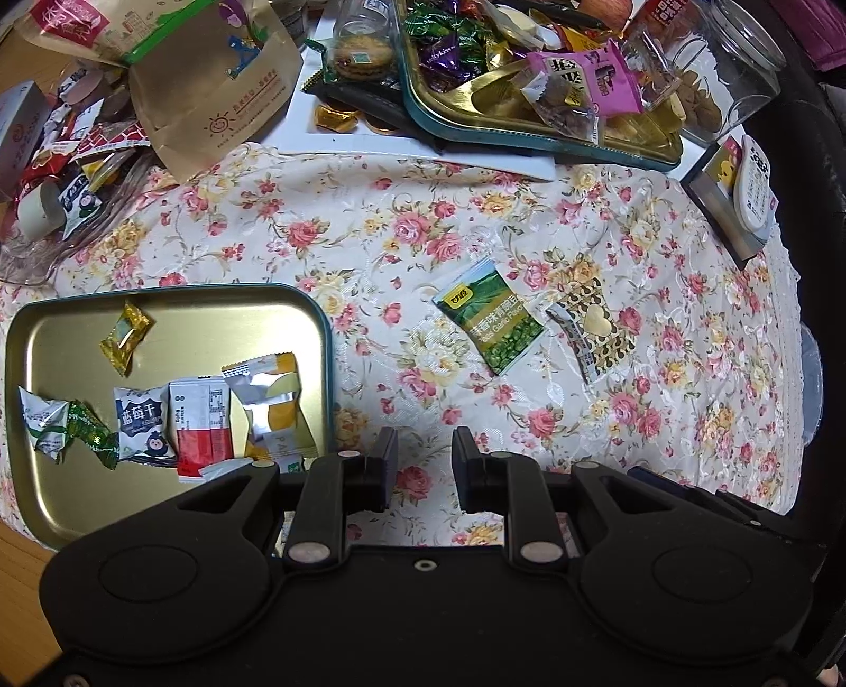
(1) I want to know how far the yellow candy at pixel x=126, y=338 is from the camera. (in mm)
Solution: approx. 230mm
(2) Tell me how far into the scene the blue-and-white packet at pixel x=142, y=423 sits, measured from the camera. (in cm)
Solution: approx. 22.1cm
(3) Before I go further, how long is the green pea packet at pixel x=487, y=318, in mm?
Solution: approx. 73mm
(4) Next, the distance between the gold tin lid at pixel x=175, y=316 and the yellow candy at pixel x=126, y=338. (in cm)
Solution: approx. 4.3cm
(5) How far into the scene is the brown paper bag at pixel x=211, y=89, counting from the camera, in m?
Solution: approx. 0.218m
